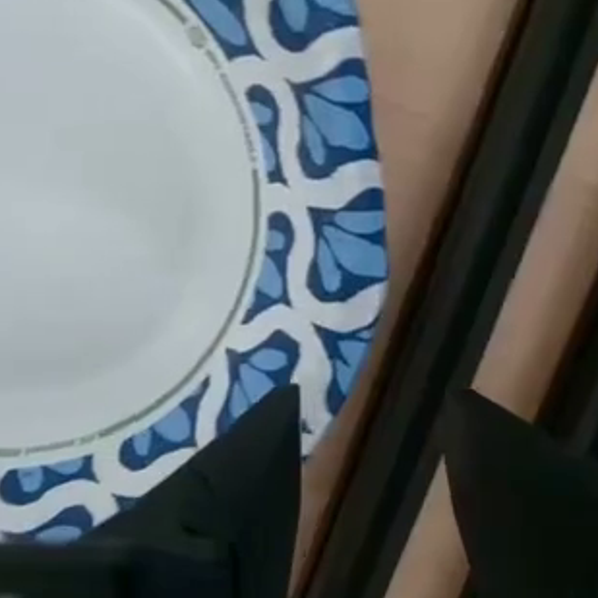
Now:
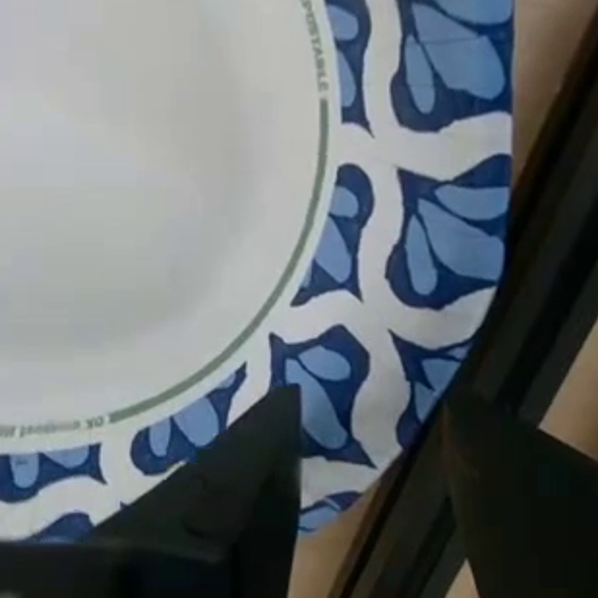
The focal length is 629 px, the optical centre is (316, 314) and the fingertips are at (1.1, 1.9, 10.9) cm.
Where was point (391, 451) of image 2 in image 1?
[323, 418]
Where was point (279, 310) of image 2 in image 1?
[233, 330]
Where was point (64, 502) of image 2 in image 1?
[65, 499]
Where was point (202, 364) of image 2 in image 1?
[175, 382]
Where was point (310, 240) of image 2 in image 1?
[253, 274]
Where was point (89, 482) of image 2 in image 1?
[85, 483]
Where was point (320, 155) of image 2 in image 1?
[255, 210]
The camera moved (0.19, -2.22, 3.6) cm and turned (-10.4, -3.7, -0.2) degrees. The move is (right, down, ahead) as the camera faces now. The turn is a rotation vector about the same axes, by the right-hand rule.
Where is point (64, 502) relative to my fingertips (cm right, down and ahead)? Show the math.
Match in image 1: (65, 499)
Lens distortion: small
With the camera's turn undone = (65, 499) rotated by (10.4, 3.7, 0.2) degrees = (118, 376)
Shift in y = 376 - 502 = -126 px
Pixels from centre = 376 - 314 = 62 px
Depth = (focal length · move down - pixels from centre · move ahead) / shift = (629 · (-2.22) - 62 · 3.6) / (-126) = (-1396.38 - 223.2) / (-126) = -1619.58 / (-126) = 12.9 cm
Right of the camera = (x - centre x) · depth / focal length = (64 - 316) · 12.9 / 629 = -5.2 cm
Down from the camera = (y - centre y) · depth / focal length = (502 - 314) · 12.9 / 629 = 3.9 cm
From the fingertips = (right, down, depth) - fingertips = (-5.2, 3.9, 12.9) - (1.1, 1.9, 10.9) = (-6.3, 2.0, 2.0) cm
Would closing now pinch that exact spot? no
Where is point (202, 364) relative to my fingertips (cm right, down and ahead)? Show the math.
Match in image 1: (175, 382)
Lens distortion: small
With the camera's turn undone = (175, 382) rotated by (10.4, 3.7, 0.2) degrees = (218, 267)
Shift in y = 267 - 364 = -97 px
Pixels from centre = 267 - 314 = -47 px
Depth = (focal length · move down - pixels from centre · move ahead) / shift = (629 · (-2.22) - (-47) · 3.6) / (-97) = (-1396.38 - (-169.2)) / (-97) = -1227.18 / (-97) = 12.7 cm
Right of the camera = (x - centre x) · depth / focal length = (202 - 316) · 12.7 / 629 = -2.3 cm
Down from the camera = (y - centre y) · depth / focal length = (364 - 314) · 12.7 / 629 = 1.0 cm
From the fingertips = (right, down, depth) - fingertips = (-2.3, 1.0, 12.7) - (1.1, 1.9, 10.9) = (-3.4, -0.9, 1.8) cm
Would closing now pinch that exact spot? no
